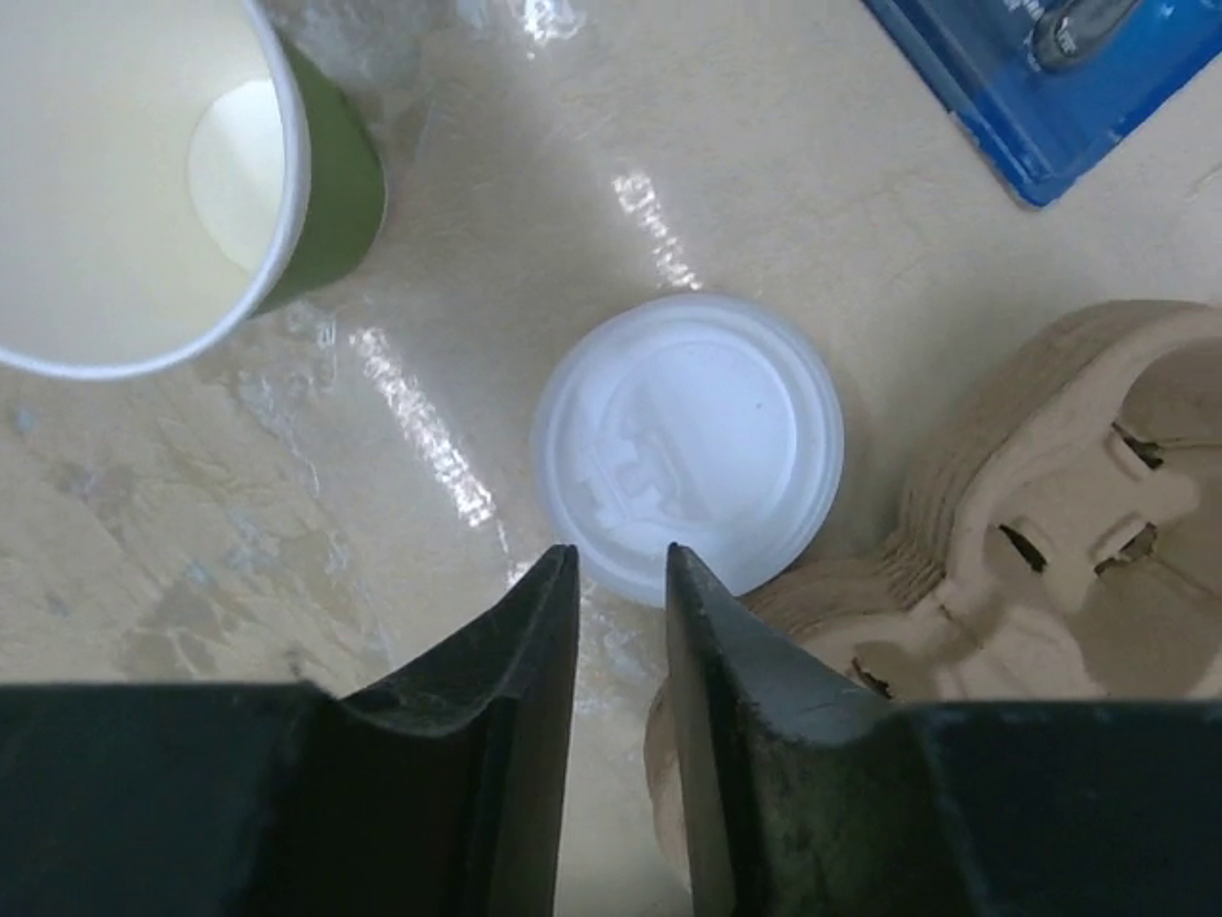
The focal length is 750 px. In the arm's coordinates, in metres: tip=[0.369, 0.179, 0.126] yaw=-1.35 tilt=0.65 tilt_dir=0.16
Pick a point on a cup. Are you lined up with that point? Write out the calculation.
Cup: at (193, 180)
Where the gripper would land if lowered vertically: (609, 466)
Offset right in the image ≈ -0.127 m
Offset up in the image ≈ 0.086 m
Image right, in the arm's axes = (cos(yaw), sin(yaw)) = (cos(-1.35), sin(-1.35)) = (0.219, -0.976)
Image up, in the arm's axes = (-sin(yaw), cos(yaw)) = (0.976, 0.219)
Move = offset right * image right + offset up * image up = -0.127 * (0.219, -0.976) + 0.086 * (0.976, 0.219) = (0.056, 0.143) m
New position = tip + move = (0.369, 0.179) + (0.056, 0.143) = (0.425, 0.322) m
Distance to move = sqrt(0.056^2 + 0.143^2) = 0.154 m
Lined up (within 0.02 m)? 0.154 >= 0.02, so no
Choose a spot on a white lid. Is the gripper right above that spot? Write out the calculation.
White lid: at (690, 428)
Where the gripper would land if lowered vertically: (609, 466)
Offset right in the image ≈ 0.025 m
Offset up in the image ≈ 0.012 m
Image right, in the arm's axes = (cos(yaw), sin(yaw)) = (cos(-1.35), sin(-1.35)) = (0.219, -0.976)
Image up, in the arm's axes = (-sin(yaw), cos(yaw)) = (0.976, 0.219)
Move = offset right * image right + offset up * image up = 0.025 * (0.219, -0.976) + 0.012 * (0.976, 0.219) = (0.017, -0.022) m
New position = tip + move = (0.369, 0.179) + (0.017, -0.022) = (0.386, 0.157) m
Distance to move = sqrt(0.017^2 + (-0.022)^2) = 0.028 m
Lined up (within 0.02 m)? 0.028 >= 0.02, so no
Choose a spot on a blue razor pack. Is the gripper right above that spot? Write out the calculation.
Blue razor pack: at (1054, 81)
Where the gripper would land if lowered vertically: (609, 466)
Offset right in the image ≈ 0.138 m
Offset up in the image ≈ 0.117 m
Image right, in the arm's axes = (cos(yaw), sin(yaw)) = (cos(-1.35), sin(-1.35)) = (0.219, -0.976)
Image up, in the arm's axes = (-sin(yaw), cos(yaw)) = (0.976, 0.219)
Move = offset right * image right + offset up * image up = 0.138 * (0.219, -0.976) + 0.117 * (0.976, 0.219) = (0.144, -0.109) m
New position = tip + move = (0.369, 0.179) + (0.144, -0.109) = (0.513, 0.070) m
Distance to move = sqrt(0.144^2 + (-0.109)^2) = 0.181 m
Lined up (within 0.02 m)? 0.181 >= 0.02, so no
